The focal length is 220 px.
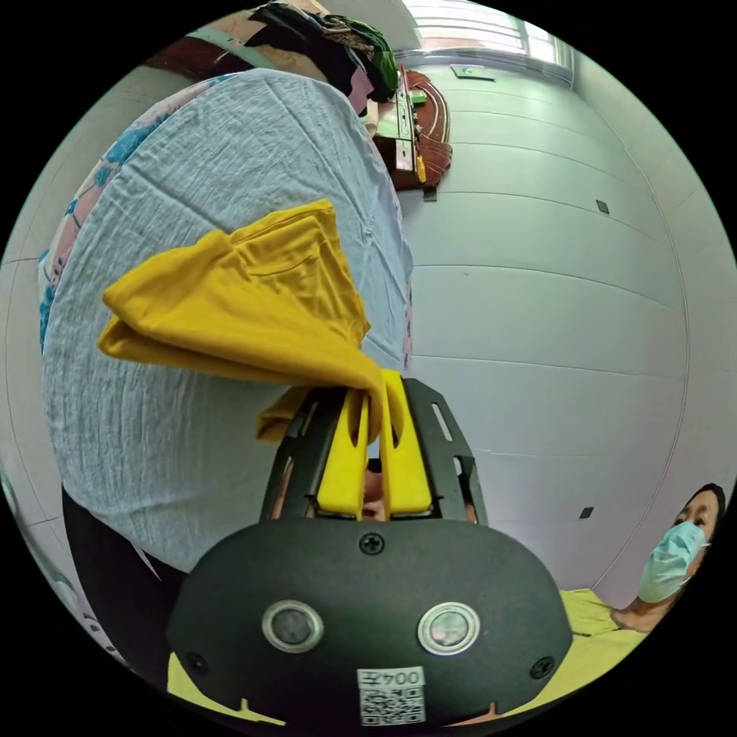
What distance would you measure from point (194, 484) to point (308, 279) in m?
0.299

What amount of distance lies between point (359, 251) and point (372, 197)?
0.762 feet

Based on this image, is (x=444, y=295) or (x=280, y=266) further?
(x=444, y=295)

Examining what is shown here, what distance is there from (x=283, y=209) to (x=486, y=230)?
1356 millimetres

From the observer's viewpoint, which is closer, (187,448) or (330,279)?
(187,448)

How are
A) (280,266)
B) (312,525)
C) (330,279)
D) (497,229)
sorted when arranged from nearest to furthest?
(312,525) → (280,266) → (330,279) → (497,229)

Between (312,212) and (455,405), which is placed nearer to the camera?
(312,212)

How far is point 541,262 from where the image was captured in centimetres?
97.0

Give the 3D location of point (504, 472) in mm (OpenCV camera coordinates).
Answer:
(879, 636, 1192)

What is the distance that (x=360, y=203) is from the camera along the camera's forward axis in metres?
0.455

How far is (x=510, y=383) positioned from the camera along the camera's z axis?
1.137m

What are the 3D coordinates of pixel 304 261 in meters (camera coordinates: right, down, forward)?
(-0.096, -0.165, 0.278)

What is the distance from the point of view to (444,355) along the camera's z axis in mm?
1254

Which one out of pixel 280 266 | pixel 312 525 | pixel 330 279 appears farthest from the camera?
pixel 330 279

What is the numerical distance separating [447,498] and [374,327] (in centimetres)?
59.5

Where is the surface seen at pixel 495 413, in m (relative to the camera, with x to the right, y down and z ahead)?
(0.758, 0.226, 1.184)

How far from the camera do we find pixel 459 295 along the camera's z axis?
1.184 m

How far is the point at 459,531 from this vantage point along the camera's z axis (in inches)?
1.88

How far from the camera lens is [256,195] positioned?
0.619 ft

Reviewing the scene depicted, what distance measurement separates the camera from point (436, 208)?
1.138 m

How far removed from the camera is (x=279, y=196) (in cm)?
22.2

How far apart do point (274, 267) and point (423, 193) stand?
1.515 metres

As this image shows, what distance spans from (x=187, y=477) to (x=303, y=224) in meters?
0.340
